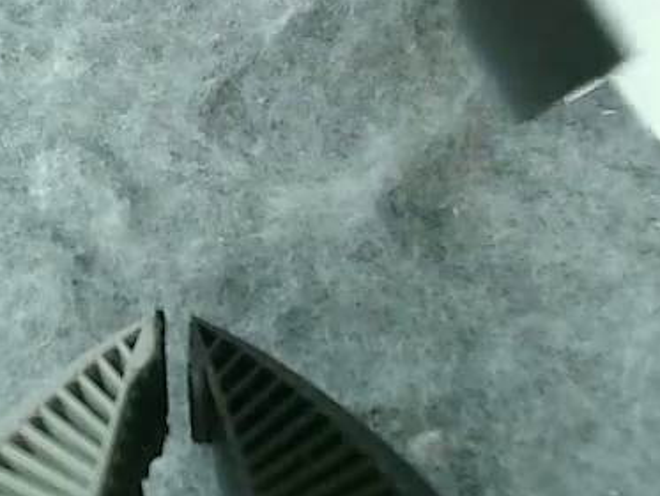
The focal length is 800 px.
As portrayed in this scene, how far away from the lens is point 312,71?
152 millimetres

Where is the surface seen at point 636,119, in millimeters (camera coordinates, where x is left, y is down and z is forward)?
(-57, -24, 158)

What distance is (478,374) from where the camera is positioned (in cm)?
14.5

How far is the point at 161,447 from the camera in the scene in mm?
121

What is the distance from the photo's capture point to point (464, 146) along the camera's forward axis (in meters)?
0.153

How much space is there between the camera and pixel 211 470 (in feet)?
0.438

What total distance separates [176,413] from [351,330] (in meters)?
0.034

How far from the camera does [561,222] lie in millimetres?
152

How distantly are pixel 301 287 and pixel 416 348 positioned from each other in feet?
0.076

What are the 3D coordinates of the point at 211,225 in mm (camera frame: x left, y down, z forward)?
(22, -4, 144)

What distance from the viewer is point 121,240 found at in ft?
0.466

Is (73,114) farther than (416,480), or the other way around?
(73,114)

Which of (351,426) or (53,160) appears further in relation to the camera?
(53,160)

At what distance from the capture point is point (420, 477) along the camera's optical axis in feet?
0.318

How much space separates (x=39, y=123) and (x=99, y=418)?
0.064 m

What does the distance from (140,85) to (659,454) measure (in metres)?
0.114

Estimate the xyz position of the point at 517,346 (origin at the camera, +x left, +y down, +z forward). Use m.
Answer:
(-0.033, 0.018, 0.146)

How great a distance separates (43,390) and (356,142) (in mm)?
73

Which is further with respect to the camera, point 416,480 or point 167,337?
point 167,337

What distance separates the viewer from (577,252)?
0.497 ft
